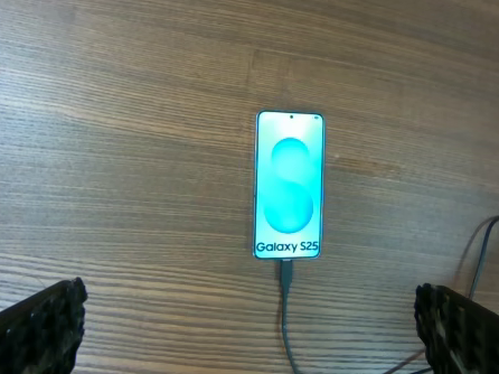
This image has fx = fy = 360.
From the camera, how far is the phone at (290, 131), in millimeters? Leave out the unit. 357
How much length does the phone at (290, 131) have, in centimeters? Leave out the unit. 14.4
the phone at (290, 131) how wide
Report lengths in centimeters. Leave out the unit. 6.9
